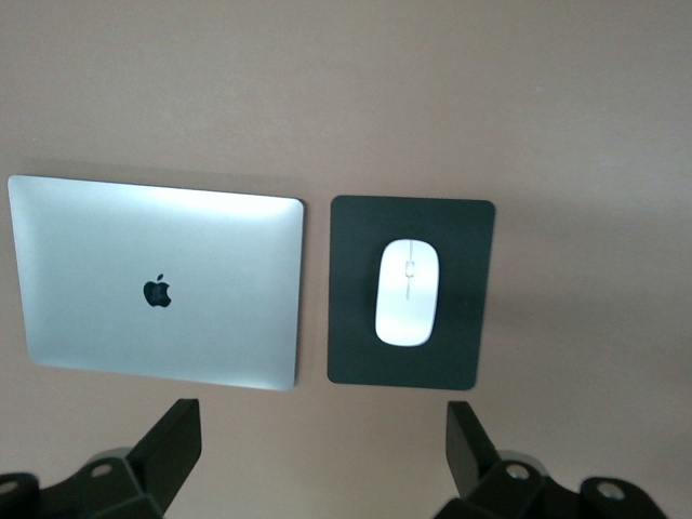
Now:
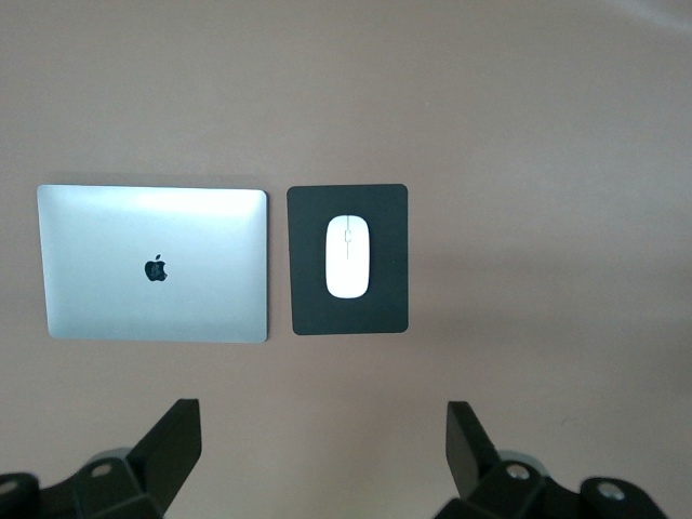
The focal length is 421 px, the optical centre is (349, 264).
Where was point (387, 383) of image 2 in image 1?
[441, 449]
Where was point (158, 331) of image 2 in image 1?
[160, 366]
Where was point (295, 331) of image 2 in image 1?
[331, 378]
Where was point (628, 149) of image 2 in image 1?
out of view
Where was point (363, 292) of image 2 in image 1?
[423, 340]
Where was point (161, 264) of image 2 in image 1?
[164, 286]
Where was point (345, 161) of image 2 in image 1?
[413, 165]
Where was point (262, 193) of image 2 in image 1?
[298, 203]
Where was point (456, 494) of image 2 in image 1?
on the gripper
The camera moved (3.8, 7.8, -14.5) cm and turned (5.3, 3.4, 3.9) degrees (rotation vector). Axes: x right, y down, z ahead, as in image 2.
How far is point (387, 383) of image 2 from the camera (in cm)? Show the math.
Same point in image 1: (441, 449)
Lens distortion: small
With the camera's turn undone = (441, 449) rotated by (-5.3, -3.4, -3.9) degrees = (433, 489)
Disparity in y = 489 − 383 = 106 px
Pixels from centre = 489 − 264 = 225 px
Depth = (focal length × move down − pixels from centre × move ahead) ÷ disparity = (421 × 7.8 − 225 × (-14.5)) ÷ 106 = (3283.8 − (-3262.5)) ÷ 106 = 6546.3 ÷ 106 = 61.8 cm
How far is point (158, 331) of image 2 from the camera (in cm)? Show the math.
Same point in image 1: (160, 366)
Lens distortion: small
With the camera's turn undone = (160, 366) rotated by (-5.3, -3.4, -3.9) degrees = (132, 426)
Disparity in y = 426 − 331 = 95 px
Pixels from centre = 426 − 264 = 162 px
Depth = (focal length × move down − pixels from centre × move ahead) ÷ disparity = (421 × 7.8 − 162 × (-14.5)) ÷ 95 = (3283.8 − (-2349)) ÷ 95 = 5632.8 ÷ 95 = 59.3 cm
